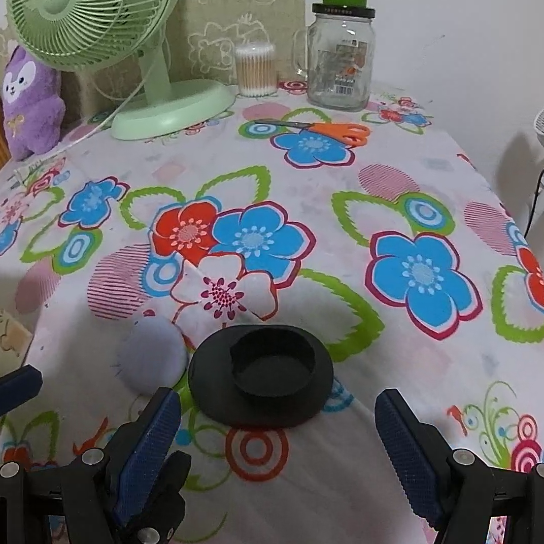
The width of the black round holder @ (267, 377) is 0.048 metres.
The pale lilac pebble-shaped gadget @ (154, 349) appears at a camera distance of 0.155 metres.
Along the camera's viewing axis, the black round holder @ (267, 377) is 0.141 metres out.
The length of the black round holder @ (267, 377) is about 0.072 metres.
